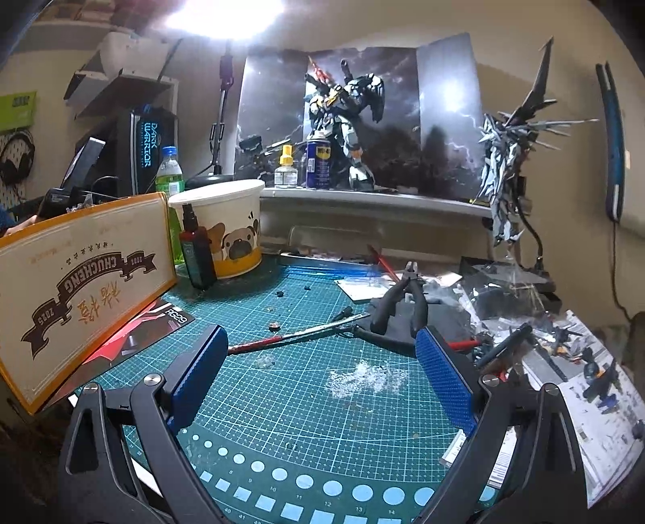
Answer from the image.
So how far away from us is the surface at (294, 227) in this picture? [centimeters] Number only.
55
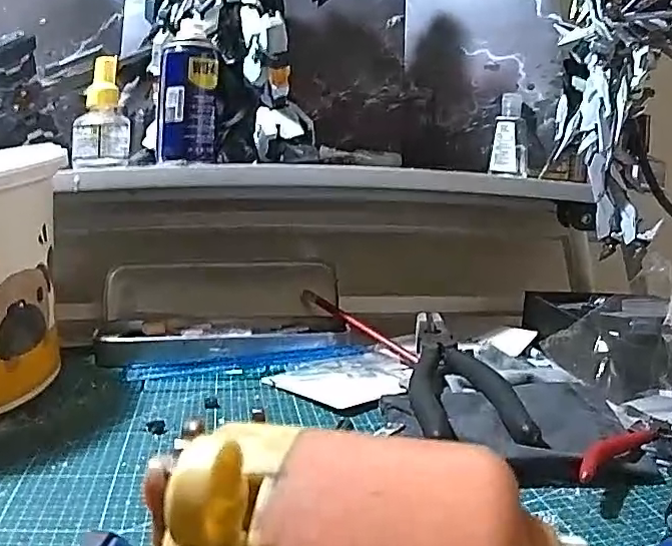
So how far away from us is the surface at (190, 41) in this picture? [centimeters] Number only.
43
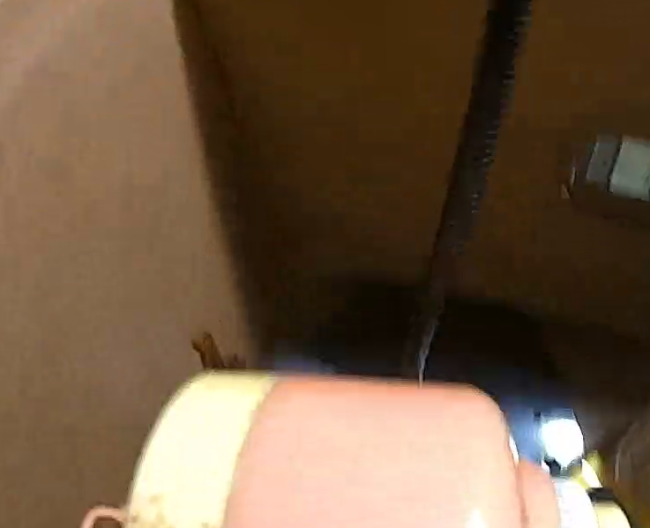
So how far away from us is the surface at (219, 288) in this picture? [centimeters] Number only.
18
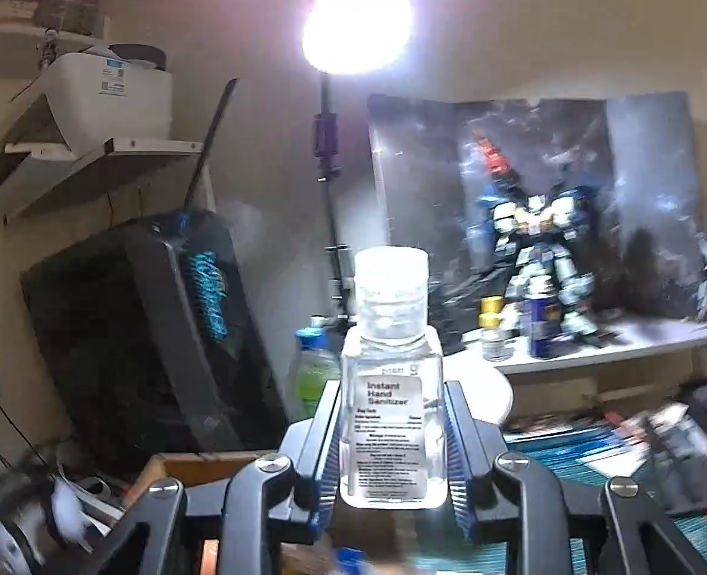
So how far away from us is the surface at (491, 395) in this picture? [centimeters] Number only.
39
